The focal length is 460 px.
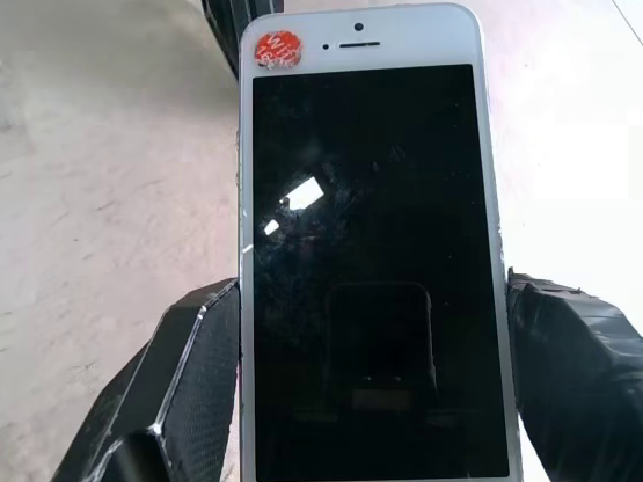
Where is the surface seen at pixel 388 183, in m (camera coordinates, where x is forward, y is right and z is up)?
(0.098, 0.014, 0.012)

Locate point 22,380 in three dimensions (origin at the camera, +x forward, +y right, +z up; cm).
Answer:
(15.3, -10.1, -4.7)

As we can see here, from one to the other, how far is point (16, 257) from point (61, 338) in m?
0.04

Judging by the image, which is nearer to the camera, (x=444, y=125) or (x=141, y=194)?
(x=444, y=125)

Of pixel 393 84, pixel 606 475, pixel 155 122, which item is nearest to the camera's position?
pixel 606 475

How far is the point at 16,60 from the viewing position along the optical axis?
19.2cm

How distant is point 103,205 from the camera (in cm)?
17.9

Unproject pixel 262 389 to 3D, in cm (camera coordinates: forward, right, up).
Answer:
(9.0, -1.2, -2.9)

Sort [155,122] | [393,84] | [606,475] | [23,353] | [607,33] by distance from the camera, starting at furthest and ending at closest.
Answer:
[607,33]
[155,122]
[23,353]
[393,84]
[606,475]

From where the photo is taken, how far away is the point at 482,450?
8.3cm

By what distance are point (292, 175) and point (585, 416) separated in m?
0.07

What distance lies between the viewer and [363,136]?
10.2 cm

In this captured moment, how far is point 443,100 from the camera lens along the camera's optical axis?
0.337 ft

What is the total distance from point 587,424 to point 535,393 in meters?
0.01

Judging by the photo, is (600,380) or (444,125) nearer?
(600,380)

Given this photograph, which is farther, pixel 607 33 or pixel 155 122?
pixel 607 33

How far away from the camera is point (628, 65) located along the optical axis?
25.7 cm

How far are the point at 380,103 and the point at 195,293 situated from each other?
0.190 feet

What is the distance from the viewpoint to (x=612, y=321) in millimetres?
67

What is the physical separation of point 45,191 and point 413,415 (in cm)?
16.2

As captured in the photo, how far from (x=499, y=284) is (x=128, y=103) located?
0.566ft

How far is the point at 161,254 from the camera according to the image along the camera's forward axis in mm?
178

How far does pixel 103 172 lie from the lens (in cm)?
18.4
